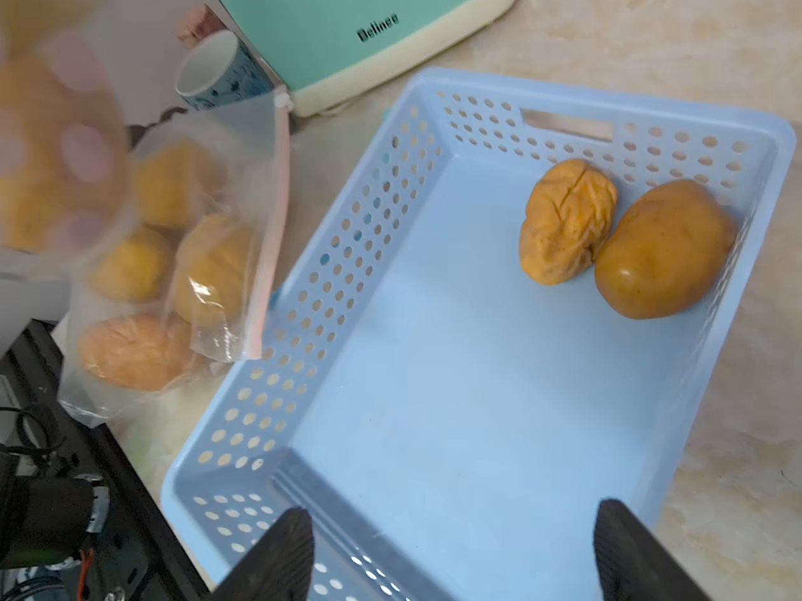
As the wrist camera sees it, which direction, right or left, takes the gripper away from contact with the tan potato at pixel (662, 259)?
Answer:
left
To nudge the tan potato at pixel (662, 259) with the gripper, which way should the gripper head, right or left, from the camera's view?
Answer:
right
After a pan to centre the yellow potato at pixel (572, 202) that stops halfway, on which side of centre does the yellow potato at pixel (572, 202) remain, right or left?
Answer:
right
